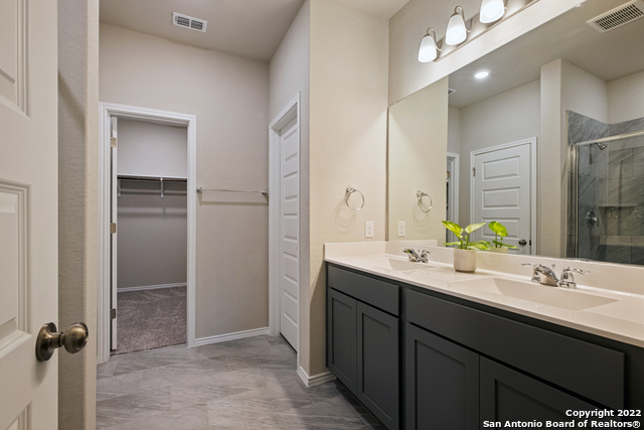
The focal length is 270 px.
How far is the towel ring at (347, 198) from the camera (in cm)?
194.4
